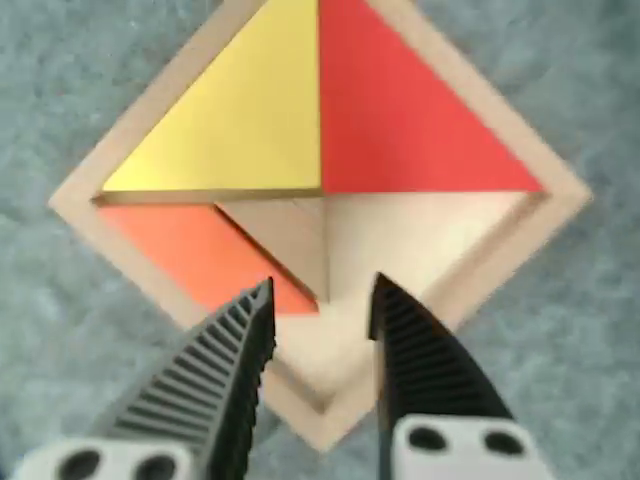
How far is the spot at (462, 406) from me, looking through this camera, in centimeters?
8.3 cm.
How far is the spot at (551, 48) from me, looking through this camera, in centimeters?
14.2 cm.
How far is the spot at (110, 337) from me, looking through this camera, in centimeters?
15.7 cm.
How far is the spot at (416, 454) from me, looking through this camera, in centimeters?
7.1 cm.
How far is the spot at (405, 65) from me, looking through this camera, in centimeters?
13.5 cm.
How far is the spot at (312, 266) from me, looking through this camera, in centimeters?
14.4 cm.
